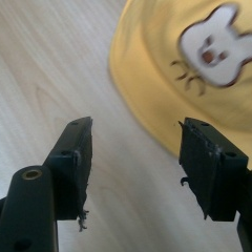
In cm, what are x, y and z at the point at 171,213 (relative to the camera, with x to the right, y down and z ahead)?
(3.5, 6.8, 17.9)

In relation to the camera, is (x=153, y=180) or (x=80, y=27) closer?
(x=153, y=180)

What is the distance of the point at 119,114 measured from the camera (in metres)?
0.193

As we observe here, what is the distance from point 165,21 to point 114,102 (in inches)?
2.97

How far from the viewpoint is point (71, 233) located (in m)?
0.163

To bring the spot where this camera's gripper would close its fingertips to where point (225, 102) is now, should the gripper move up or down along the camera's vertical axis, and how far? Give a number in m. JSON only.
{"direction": "up", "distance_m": 0.022}

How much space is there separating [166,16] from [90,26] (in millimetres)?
89

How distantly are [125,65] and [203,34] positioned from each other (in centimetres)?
6.8

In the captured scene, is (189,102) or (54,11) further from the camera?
(54,11)

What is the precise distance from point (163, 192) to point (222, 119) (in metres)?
0.071

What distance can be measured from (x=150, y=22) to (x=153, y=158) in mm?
103

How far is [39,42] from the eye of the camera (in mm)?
199

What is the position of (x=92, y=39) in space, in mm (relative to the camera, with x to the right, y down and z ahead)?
(-31, -80, 208)

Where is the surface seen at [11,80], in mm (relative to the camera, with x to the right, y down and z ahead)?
(-95, -38, 186)

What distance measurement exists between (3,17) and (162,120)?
6.64 inches

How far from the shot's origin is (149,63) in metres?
0.172

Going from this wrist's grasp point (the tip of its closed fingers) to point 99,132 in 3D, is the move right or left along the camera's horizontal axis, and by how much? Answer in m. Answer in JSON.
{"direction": "left", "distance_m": 0.025}

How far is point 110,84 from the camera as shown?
0.199 metres

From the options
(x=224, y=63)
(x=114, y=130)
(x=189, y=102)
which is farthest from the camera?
(x=114, y=130)

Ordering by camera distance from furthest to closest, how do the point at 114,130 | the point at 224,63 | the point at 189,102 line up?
the point at 114,130, the point at 189,102, the point at 224,63

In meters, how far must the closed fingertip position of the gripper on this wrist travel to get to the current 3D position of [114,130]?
0.077

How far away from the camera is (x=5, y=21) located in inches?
7.82

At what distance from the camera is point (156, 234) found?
17.3cm

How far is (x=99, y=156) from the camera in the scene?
18.1 centimetres

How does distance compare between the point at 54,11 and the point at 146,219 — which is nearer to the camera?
the point at 146,219

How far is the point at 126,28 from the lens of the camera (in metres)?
0.186

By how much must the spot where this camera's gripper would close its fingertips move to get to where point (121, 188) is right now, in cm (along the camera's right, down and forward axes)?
(-0.7, 4.2, 6.5)
